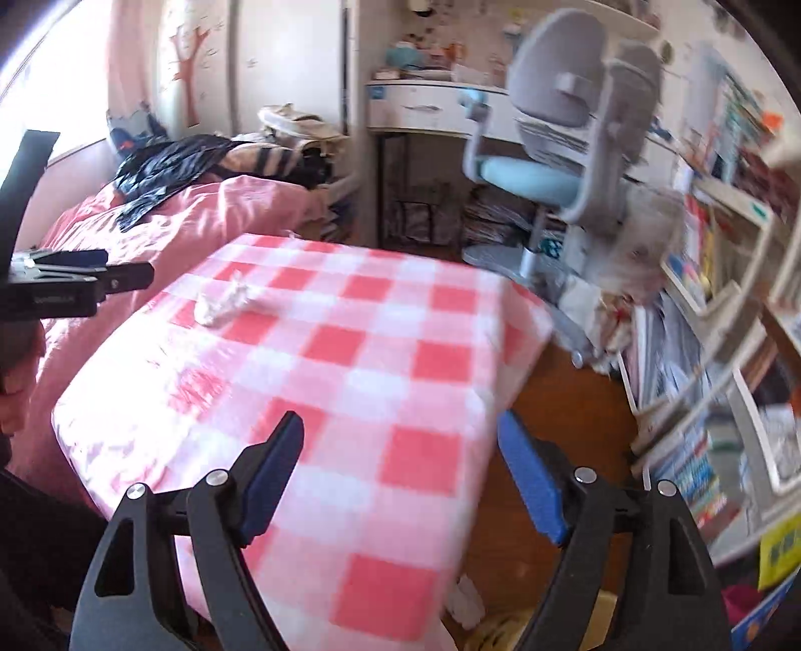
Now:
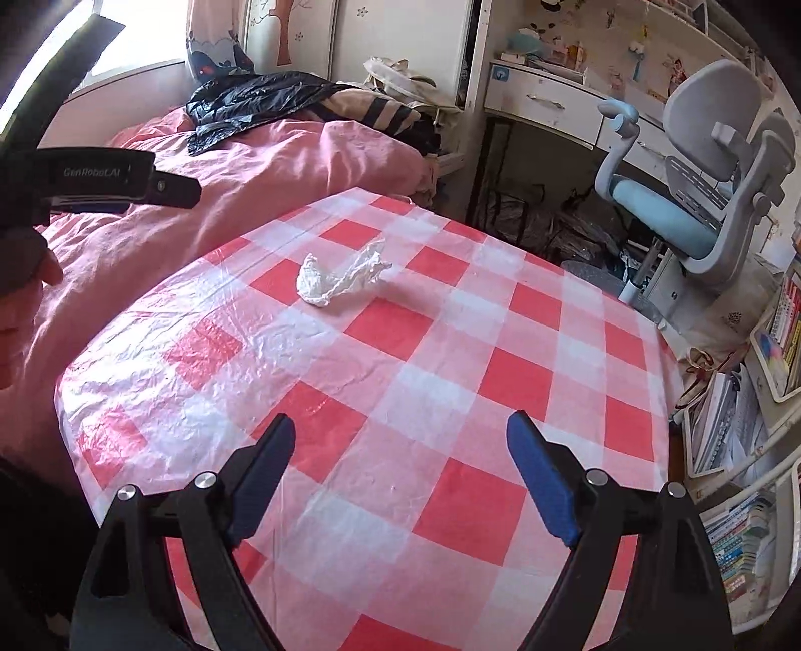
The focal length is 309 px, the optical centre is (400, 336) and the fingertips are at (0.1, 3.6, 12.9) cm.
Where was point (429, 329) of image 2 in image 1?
[277, 324]
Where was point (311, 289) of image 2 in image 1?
[202, 315]
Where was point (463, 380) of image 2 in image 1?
[305, 353]
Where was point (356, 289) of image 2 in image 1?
[229, 309]
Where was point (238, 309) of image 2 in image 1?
[161, 338]
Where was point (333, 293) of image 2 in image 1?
[216, 314]
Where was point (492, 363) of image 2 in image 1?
[324, 337]
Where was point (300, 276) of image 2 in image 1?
[196, 309]
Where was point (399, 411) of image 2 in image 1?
[270, 384]
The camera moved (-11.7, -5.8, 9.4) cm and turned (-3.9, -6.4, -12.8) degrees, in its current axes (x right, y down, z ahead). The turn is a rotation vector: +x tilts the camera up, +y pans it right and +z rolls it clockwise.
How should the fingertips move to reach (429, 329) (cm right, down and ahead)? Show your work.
Same point in image 1: (277, 324)
Lens distortion: too large to triangulate
Depth by eye: about 25.0 cm
Right of the camera = (x - centre x) * depth / focal length = (429 - 400) * 25.0 / 309 = 2.3 cm
Down from the camera = (y - centre y) * depth / focal length = (329 - 336) * 25.0 / 309 = -0.6 cm
Offset = (right, down, depth) - fingertips = (2.3, -0.6, 25.0) - (0.1, 3.6, 12.9) = (2.2, -4.2, 12.1) cm
If I closed now, would that point be between the fingertips? no
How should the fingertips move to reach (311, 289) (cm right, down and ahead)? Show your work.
Same point in image 1: (202, 315)
Lens distortion: too large to triangulate
Depth by eye: about 25.1 cm
Right of the camera: about -7.5 cm
Down from the camera: about -4.0 cm
Offset = (right, down, depth) - fingertips = (-7.5, -4.0, 25.1) - (0.1, 3.6, 12.9) = (-7.6, -7.6, 12.2) cm
If I closed now, would that point be between the fingertips? no
